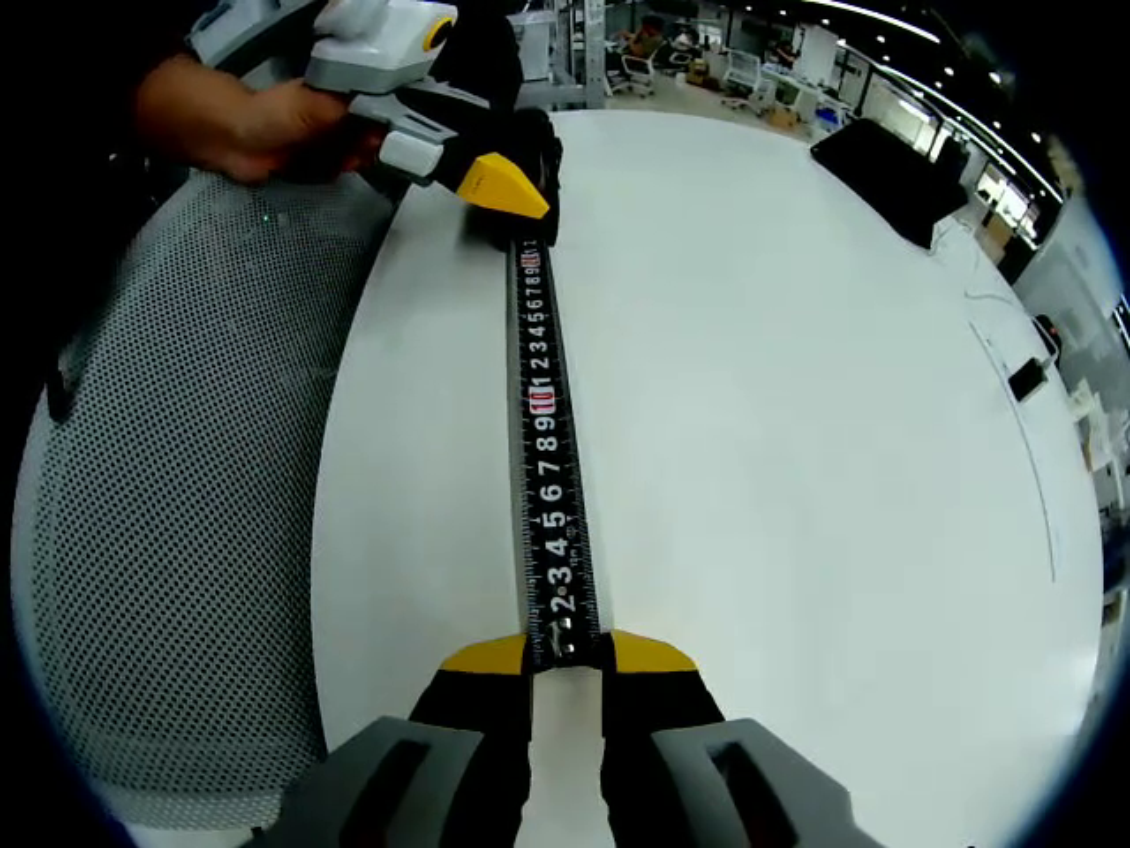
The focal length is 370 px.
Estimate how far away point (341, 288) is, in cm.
21.5
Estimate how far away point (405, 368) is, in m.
0.18
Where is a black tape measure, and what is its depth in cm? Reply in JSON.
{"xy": [562, 622], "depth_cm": 11.0}
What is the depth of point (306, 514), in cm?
17.0
